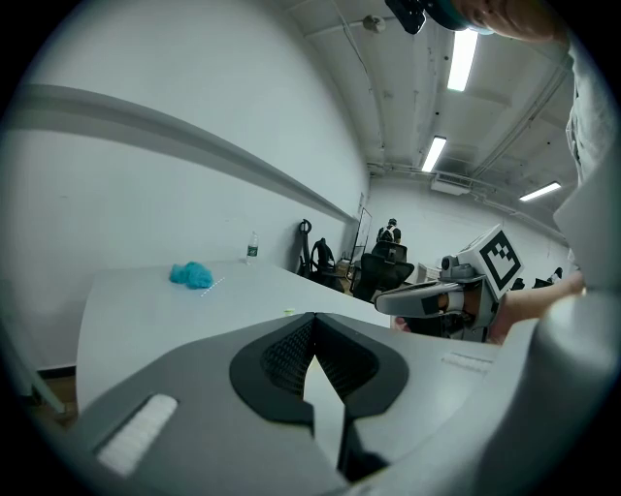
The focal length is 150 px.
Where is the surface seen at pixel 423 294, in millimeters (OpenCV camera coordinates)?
(127, 55, 139)

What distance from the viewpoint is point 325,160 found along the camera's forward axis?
1.68m

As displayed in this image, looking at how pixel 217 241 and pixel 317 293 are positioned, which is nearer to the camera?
pixel 317 293

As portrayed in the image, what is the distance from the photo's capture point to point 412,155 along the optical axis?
270.5 centimetres

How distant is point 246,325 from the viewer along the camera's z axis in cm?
39.3

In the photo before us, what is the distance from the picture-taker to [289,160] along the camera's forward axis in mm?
1158

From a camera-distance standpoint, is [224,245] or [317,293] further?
[224,245]

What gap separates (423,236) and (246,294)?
4539 millimetres

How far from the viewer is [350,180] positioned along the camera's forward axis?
2.65 meters

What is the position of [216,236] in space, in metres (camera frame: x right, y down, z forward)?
(-0.663, -0.065, 0.917)

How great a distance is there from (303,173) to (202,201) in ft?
3.14

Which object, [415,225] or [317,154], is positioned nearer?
[317,154]

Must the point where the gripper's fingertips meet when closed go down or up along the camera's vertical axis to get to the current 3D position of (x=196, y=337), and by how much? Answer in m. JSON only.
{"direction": "down", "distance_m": 0.183}

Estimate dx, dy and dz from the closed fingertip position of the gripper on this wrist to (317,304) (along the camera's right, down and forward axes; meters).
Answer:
(0.017, 0.202, 0.501)

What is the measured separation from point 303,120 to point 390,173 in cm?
390.3

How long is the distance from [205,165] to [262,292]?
834 millimetres

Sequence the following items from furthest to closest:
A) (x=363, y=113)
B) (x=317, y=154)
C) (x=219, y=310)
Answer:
1. (x=363, y=113)
2. (x=317, y=154)
3. (x=219, y=310)

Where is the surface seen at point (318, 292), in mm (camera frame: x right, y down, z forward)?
(35, 239, 737)

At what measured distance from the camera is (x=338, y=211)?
276.5 cm

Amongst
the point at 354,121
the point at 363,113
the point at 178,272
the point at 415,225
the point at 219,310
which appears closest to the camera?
the point at 219,310

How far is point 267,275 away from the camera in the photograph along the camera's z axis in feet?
2.64

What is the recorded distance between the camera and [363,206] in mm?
3990

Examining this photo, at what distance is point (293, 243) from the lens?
1764 millimetres

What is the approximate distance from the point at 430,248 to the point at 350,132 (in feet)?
11.75

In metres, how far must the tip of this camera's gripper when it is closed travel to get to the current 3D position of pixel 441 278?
0.20

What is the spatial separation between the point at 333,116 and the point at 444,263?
7.445 feet

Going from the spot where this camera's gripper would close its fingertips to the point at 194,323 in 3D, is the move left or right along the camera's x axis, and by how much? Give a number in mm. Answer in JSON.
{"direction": "left", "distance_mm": 344}
